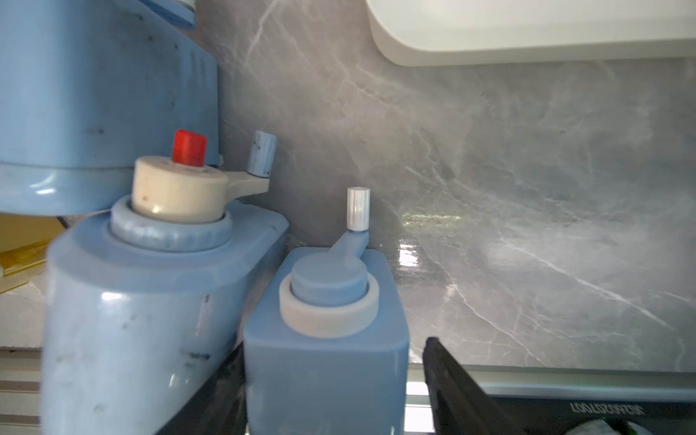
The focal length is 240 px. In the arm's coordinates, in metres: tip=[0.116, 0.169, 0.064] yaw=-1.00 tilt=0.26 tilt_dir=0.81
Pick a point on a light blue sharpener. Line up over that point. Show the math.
Light blue sharpener: pixel (323, 301)
Where the gripper would land: (342, 351)
Offset right in the image ≈ -0.005 m
Offset up in the image ≈ 0.028 m
Image right, in the arm's axes = (cos(yaw), sin(yaw)) = (cos(-1.00), sin(-1.00)) = (0.540, -0.841)
Image up, in the arm's axes = (-sin(yaw), cos(yaw)) = (0.841, 0.540)
Move = offset right × image right + offset up × image up = -0.005 × (0.540, -0.841) + 0.028 × (0.841, 0.540) = (0.021, 0.019) m
New position = tip + move = (0.116, 0.169) + (0.021, 0.019) = (0.137, 0.188) m
Length of the move = √(0.021² + 0.019²) = 0.028 m
Lined up before the move (within 0.02 m)? 0.028 ≥ 0.02, so no
